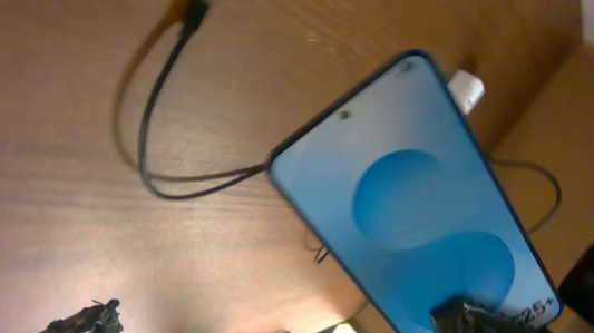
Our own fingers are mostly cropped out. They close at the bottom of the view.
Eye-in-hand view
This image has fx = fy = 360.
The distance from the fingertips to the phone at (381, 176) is 0.075 m.
